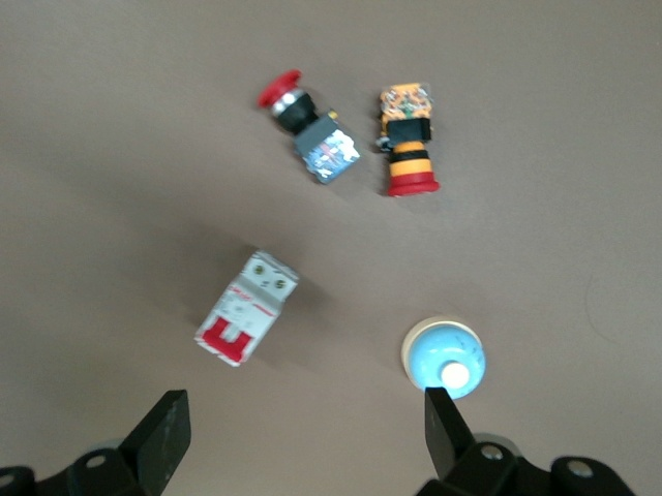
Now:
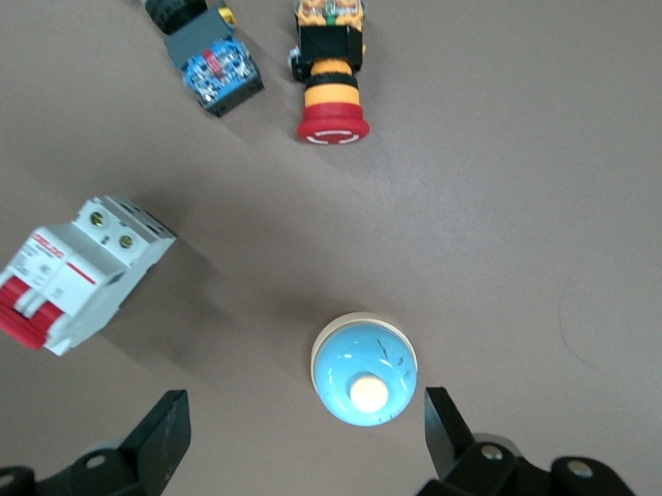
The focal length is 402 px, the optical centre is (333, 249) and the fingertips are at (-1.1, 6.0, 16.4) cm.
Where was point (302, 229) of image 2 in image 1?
[390, 260]
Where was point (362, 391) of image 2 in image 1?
[450, 373]
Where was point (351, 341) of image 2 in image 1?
[435, 339]
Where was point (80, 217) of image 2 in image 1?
[247, 270]
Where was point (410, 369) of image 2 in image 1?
[481, 355]
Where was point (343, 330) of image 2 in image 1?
[428, 331]
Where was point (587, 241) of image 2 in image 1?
[603, 249]
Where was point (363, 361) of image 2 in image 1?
[447, 353]
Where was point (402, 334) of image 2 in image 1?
[470, 329]
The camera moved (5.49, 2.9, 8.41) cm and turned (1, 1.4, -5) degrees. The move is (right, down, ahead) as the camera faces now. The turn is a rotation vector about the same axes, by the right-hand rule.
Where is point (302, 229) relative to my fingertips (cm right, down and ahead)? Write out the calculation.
Same point in image 1: (390, 260)
Lens distortion: small
Corrected for the turn = (390, 260) rotated by (-1, -1.4, 5) degrees = (379, 271)
Disparity in x = 379 − 302 = 77 px
Pixels from centre = 379 − 333 = 46 px
Depth = (focal length × move right − pixels from centre × move ahead) / disparity = (402 × 5.49 − 46 × 8.41) / 77 = (2206.98 − 386.86) / 77 = 1820.12 / 77 = 23.6 cm
Right of the camera = (x − centre x) × depth / focal length = (302 − 333) × 23.6 / 402 = -1.8 cm
Down from the camera = (y − centre y) × depth / focal length = (229 − 249) × 23.6 / 402 = -1.2 cm
From the fingertips = (right, down, depth) − fingertips = (-1.8, -1.2, 23.6) − (-1.1, 6.0, 16.4) = (-0.7, -7.2, 7.2) cm
Would the fingertips close on that exact spot? no
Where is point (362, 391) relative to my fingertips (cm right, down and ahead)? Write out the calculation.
Same point in image 1: (450, 373)
Lens distortion: small
Corrected for the turn = (450, 373) rotated by (-1, -1.4, 5) degrees = (429, 389)
Disparity in x = 429 − 362 = 67 px
Pixels from centre = 429 − 333 = 96 px
Depth = (focal length × move right − pixels from centre × move ahead) / disparity = (402 × 5.49 − 96 × 8.41) / 67 = (2206.98 − 807.36) / 67 = 1399.62 / 67 = 20.9 cm
Right of the camera = (x − centre x) × depth / focal length = (362 − 333) × 20.9 / 402 = 1.5 cm
Down from the camera = (y − centre y) × depth / focal length = (391 − 249) × 20.9 / 402 = 7.4 cm
From the fingertips = (right, down, depth) − fingertips = (1.5, 7.4, 20.9) − (-1.1, 6.0, 16.4) = (2.6, 1.4, 4.5) cm
Would the fingertips close on that exact spot? no
